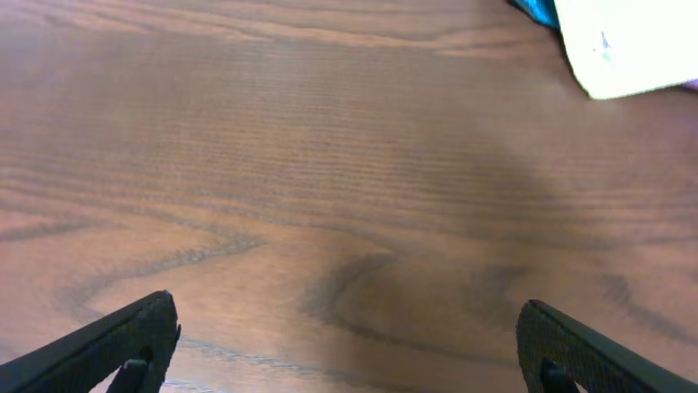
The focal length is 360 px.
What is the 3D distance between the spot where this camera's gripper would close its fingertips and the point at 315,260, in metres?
0.118

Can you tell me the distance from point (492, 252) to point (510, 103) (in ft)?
0.410

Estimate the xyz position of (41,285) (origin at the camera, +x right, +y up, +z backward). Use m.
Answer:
(-0.175, -0.052, -0.202)

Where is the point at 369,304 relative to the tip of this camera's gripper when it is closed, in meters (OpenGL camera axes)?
(0.013, -0.026, -0.104)

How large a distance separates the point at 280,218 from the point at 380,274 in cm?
7.1

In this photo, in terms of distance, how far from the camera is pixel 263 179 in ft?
0.777

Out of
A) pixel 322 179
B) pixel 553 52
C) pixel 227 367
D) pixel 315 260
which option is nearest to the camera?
pixel 227 367

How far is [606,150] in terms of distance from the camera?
0.250 m

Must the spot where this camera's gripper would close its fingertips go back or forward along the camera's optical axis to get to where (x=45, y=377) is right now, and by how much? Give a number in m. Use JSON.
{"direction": "back", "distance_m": 0.039}

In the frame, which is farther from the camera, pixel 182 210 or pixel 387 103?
pixel 387 103

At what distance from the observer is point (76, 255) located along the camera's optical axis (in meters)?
0.210

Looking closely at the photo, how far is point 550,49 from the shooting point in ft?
0.979

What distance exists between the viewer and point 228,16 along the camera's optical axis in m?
0.316

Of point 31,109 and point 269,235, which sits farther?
point 31,109

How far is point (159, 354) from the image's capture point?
0.285 feet

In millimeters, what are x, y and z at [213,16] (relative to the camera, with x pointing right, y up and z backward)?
(-119, 160, -316)

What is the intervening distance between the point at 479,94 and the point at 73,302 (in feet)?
0.991

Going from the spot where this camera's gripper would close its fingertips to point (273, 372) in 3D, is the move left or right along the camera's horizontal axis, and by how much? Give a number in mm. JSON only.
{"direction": "left", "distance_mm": 37}

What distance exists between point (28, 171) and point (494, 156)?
1.049ft

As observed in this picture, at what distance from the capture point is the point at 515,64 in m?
0.290

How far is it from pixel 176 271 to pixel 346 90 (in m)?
0.175

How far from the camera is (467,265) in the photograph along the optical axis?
0.688 ft

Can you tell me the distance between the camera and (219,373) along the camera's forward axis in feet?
0.596

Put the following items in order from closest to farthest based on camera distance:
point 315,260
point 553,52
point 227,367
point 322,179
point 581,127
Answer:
point 227,367, point 315,260, point 322,179, point 581,127, point 553,52

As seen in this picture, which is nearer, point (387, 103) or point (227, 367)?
point (227, 367)

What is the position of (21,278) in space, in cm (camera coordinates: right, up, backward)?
(-18.9, -4.9, -20.4)

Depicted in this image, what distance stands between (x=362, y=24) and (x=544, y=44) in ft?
0.519
